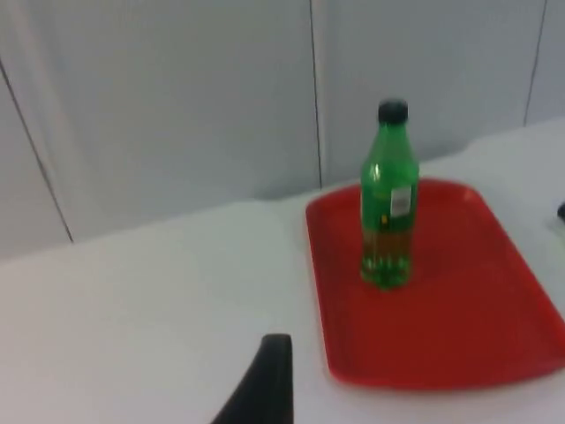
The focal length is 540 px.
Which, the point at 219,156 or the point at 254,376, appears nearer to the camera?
the point at 254,376

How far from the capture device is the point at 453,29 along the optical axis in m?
0.821

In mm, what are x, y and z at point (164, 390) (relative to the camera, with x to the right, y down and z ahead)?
(-124, 174, 559)

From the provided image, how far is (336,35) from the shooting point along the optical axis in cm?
75.7

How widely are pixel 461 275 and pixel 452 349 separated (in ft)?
0.406

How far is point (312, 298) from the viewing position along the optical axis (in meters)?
0.654

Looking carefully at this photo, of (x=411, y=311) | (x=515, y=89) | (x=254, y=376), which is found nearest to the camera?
(x=254, y=376)

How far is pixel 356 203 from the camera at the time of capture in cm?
80.3

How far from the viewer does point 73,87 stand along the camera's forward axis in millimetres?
668

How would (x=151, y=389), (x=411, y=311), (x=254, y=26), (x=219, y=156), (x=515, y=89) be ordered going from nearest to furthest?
(x=151, y=389) < (x=411, y=311) < (x=254, y=26) < (x=219, y=156) < (x=515, y=89)

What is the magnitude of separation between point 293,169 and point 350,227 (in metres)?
0.153

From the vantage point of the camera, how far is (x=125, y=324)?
0.642m

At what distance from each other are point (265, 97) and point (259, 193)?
0.161 m

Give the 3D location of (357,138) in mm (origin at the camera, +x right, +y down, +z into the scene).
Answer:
(116, -134, 870)

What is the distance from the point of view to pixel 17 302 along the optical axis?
2.266 feet

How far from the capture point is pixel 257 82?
2.469 feet

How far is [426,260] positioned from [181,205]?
37.0 cm

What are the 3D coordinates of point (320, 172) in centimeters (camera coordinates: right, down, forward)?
(5.6, -8.0, 88.1)

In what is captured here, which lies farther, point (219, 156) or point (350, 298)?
point (219, 156)

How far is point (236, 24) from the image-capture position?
69.6 centimetres

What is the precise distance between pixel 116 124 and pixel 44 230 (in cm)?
18.8

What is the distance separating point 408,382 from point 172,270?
0.343 meters
